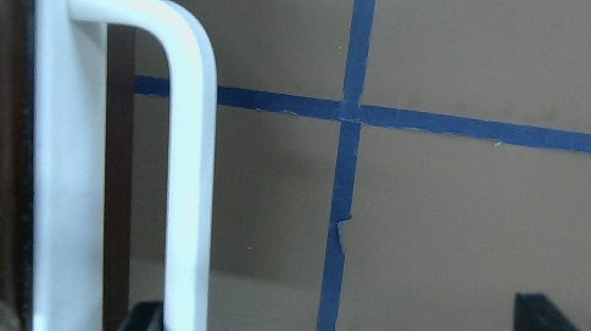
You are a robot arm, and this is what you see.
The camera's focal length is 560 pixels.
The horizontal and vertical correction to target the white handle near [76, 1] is 0.064 m left and 0.085 m up.
